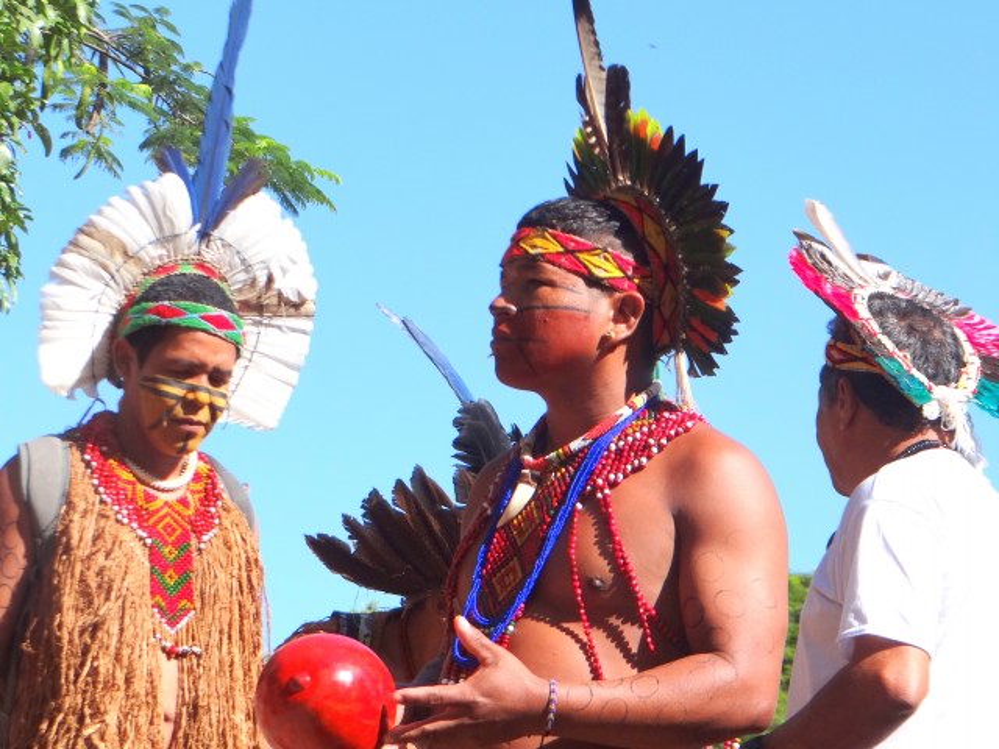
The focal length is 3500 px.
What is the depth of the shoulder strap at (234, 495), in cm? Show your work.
Edges: (208, 457), (258, 532)
Actual size ≈ 28.4 cm
Size in the image = √((258 - 208)² + (532 - 457)²) = 90 px
Depth = focal length × actual size / size in the image = 3500 × 28.4 / 90 = 1104.4 cm
